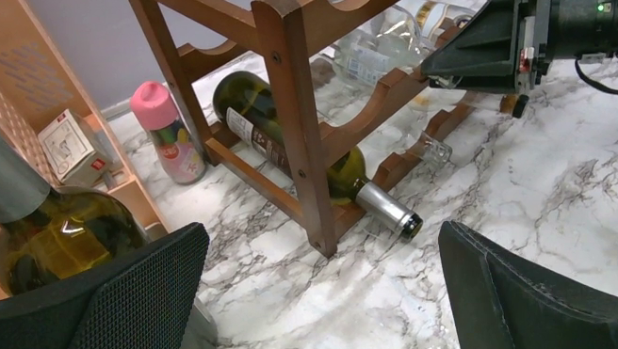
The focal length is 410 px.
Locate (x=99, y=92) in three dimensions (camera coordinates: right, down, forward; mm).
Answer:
(-313, -123, 637)

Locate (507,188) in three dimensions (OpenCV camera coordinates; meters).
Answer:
(0.227, 0.016, 0.448)

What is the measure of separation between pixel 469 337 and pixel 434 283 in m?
0.29

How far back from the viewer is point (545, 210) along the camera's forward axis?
0.42 meters

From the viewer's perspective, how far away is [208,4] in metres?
0.28

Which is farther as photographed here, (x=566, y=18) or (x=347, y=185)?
(x=347, y=185)

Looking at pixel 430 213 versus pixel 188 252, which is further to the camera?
pixel 430 213

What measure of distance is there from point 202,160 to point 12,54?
259 millimetres

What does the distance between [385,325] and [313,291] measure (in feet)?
0.26

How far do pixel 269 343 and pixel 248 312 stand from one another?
3.9 centimetres

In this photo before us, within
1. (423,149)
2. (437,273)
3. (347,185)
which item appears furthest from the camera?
(423,149)

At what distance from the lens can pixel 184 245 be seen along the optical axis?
13.0 cm

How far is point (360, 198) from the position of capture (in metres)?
0.42

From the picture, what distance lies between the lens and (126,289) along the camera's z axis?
0.10 metres

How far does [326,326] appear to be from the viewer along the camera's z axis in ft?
1.23

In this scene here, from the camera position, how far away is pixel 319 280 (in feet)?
1.34

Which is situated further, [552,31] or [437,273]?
[437,273]

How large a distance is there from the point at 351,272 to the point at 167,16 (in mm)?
474

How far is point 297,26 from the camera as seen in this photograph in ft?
0.78

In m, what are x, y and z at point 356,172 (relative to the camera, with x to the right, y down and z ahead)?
(0.051, -0.002, 0.427)

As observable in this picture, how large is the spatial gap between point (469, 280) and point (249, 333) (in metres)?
0.31

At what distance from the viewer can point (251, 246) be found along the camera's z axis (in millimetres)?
445

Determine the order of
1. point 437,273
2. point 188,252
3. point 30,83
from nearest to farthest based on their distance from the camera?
1. point 188,252
2. point 437,273
3. point 30,83
